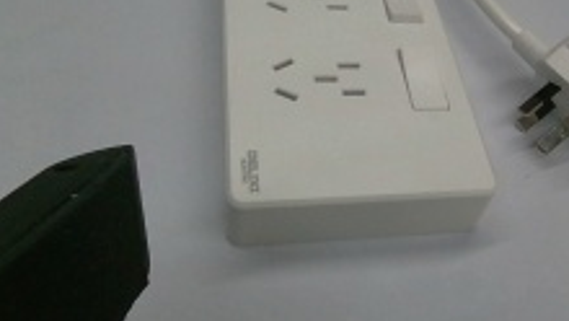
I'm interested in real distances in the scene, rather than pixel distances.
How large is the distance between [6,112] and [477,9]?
0.201m

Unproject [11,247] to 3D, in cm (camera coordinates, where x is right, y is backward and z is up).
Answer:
(-3.0, -6.9, -1.0)

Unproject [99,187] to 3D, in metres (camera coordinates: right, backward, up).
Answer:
(-0.025, -0.084, -0.004)

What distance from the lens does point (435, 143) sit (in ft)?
0.593

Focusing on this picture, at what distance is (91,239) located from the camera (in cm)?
8.2

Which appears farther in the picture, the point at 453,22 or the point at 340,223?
the point at 453,22

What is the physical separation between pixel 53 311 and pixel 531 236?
0.163m

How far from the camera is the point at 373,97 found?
19.1cm

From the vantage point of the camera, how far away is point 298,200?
16.8 centimetres

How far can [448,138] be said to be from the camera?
182 millimetres

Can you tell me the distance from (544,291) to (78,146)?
16.5 cm

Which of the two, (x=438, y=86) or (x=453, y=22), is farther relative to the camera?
(x=453, y=22)

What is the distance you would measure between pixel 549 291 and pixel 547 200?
37 mm

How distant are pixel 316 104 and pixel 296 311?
0.067m

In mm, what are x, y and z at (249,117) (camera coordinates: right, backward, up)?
(-10, -184, 14)

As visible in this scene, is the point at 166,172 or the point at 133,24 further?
the point at 133,24

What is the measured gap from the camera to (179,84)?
0.728ft

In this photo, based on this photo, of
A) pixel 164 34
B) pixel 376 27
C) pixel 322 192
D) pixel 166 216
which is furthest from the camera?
pixel 164 34

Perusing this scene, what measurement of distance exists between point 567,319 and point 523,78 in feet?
0.357

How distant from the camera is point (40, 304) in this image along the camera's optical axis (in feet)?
0.238

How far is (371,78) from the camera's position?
0.196m

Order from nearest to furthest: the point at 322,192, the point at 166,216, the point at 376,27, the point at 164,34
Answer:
1. the point at 322,192
2. the point at 166,216
3. the point at 376,27
4. the point at 164,34

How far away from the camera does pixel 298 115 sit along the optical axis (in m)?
0.186
